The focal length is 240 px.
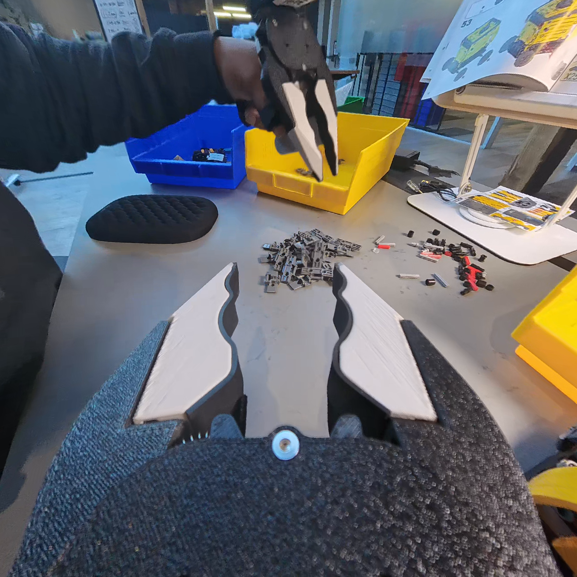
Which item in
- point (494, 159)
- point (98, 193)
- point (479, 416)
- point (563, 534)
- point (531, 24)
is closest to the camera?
point (479, 416)

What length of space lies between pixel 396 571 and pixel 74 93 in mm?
441

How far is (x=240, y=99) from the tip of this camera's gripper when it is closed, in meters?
0.271

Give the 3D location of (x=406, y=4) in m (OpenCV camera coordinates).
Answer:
(1.790, -4.319, 3.683)

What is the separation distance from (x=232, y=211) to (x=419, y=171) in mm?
463

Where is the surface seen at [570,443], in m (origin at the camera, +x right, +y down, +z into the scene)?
(0.175, 0.096, 0.150)

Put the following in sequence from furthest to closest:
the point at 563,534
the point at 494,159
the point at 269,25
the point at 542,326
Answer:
1. the point at 494,159
2. the point at 269,25
3. the point at 542,326
4. the point at 563,534

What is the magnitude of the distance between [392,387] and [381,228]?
35.9cm

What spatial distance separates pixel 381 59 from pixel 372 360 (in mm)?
6044

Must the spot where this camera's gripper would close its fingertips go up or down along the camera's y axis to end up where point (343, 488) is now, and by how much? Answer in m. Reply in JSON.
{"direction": "down", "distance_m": 0.052}

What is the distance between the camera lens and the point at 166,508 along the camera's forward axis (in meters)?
0.043

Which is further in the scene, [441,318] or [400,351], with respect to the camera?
[441,318]

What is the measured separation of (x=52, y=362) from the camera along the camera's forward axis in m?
0.214

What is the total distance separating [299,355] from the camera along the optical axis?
0.220 m

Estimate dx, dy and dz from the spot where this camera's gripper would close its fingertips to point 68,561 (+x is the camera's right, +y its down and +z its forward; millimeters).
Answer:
(-34, 57, -115)

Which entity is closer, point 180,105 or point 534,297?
point 534,297

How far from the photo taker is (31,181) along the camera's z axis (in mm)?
2250

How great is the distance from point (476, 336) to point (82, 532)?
11.56 inches

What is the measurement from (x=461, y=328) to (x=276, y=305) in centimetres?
19.0

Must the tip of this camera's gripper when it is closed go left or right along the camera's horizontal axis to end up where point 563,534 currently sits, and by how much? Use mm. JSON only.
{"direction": "right", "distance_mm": 122}

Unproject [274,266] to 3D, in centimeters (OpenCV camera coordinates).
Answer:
(-1.7, -2.8, 30.6)

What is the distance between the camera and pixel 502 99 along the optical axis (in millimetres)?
297

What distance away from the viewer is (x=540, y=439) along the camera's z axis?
17.3cm

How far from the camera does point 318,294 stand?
278 millimetres

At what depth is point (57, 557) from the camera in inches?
1.59

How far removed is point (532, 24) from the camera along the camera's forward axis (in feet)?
0.863

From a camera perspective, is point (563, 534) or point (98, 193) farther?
point (98, 193)
